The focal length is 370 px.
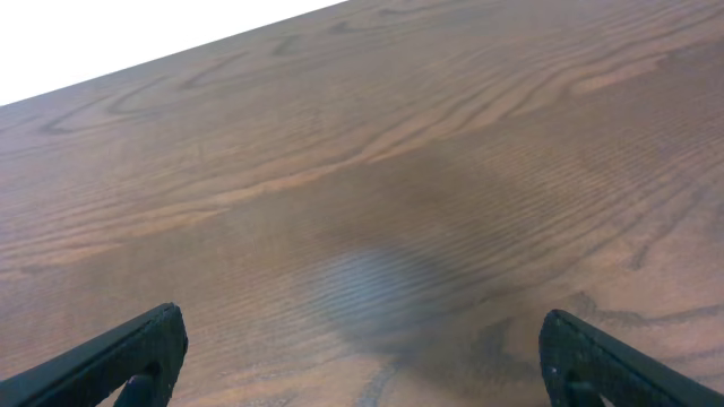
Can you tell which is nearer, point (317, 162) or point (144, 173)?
point (317, 162)

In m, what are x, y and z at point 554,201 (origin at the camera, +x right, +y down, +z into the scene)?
(0.161, 0.000, 0.301)

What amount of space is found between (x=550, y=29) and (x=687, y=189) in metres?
0.25

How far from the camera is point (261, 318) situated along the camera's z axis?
0.28m

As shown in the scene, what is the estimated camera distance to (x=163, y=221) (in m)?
0.36

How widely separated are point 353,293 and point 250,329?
82 mm

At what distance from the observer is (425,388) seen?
0.769 feet

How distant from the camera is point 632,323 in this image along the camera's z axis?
23.7 cm

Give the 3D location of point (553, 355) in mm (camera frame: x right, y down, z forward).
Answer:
(48, 38, 90)

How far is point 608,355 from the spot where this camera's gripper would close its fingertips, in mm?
55

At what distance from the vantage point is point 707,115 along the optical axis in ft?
1.08

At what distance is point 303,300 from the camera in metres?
0.28

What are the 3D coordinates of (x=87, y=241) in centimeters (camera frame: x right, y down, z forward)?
(-26.5, 3.9, 35.5)

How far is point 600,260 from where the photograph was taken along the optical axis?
265 millimetres

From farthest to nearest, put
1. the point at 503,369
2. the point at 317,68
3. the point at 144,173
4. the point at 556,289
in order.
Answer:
the point at 317,68 → the point at 144,173 → the point at 556,289 → the point at 503,369

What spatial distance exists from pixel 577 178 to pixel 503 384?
0.18m

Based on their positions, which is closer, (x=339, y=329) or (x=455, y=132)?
(x=339, y=329)

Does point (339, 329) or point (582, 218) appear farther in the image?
point (582, 218)

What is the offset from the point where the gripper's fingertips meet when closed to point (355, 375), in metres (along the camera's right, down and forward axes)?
(-0.002, 0.082, 0.150)

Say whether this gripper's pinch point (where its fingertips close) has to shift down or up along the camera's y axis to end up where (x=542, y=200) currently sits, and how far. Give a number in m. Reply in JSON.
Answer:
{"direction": "up", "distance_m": 0.036}

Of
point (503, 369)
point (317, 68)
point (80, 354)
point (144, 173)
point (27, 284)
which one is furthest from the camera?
point (317, 68)

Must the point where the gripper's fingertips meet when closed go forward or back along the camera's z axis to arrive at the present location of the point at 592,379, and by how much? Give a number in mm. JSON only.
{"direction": "back", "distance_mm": 19}

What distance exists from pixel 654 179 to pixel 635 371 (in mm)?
308

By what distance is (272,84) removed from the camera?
18.32 inches

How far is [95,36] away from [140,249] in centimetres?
38.3

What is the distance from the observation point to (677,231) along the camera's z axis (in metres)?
0.27

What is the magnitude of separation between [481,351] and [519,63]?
0.32 meters
